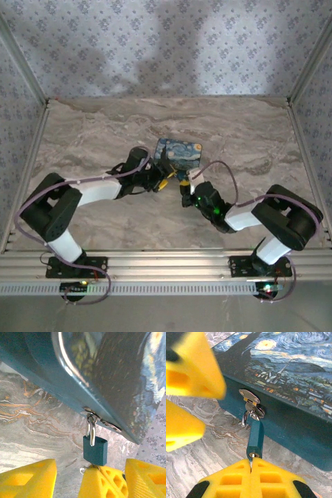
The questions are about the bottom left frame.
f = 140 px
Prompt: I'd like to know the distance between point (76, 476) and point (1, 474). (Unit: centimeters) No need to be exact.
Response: Just about 17 centimeters.

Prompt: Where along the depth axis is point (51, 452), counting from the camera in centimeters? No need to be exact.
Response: Somewhere near 16 centimeters.

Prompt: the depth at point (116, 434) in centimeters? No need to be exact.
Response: 31 centimeters from the camera.

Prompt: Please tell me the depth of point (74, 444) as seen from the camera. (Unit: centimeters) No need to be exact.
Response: About 19 centimeters from the camera.

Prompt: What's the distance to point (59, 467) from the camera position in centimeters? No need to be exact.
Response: 18 centimeters from the camera.

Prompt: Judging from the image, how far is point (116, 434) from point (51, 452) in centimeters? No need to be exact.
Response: Around 19 centimeters.

